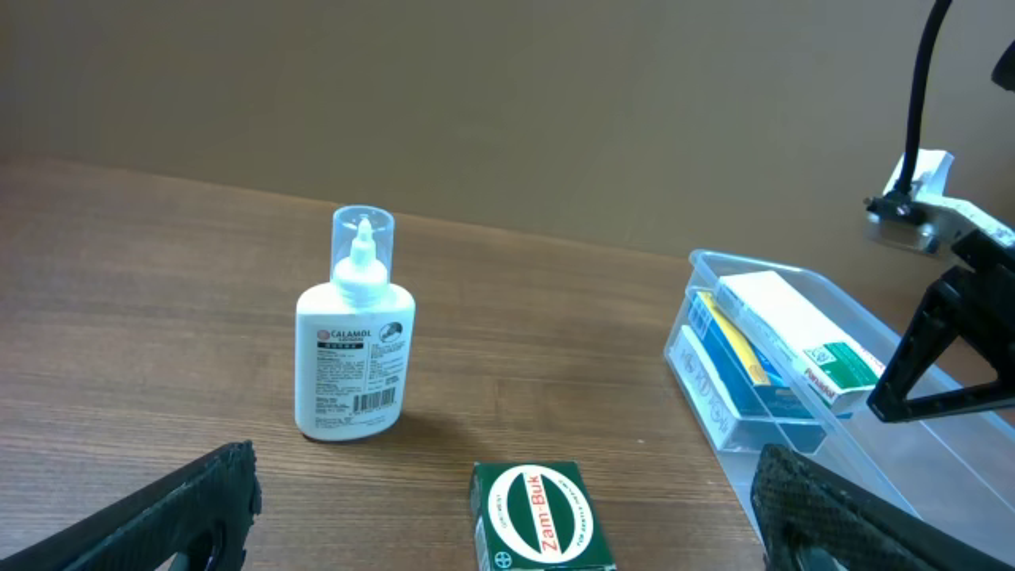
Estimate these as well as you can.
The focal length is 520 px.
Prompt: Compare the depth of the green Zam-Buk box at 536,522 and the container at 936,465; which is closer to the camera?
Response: green Zam-Buk box

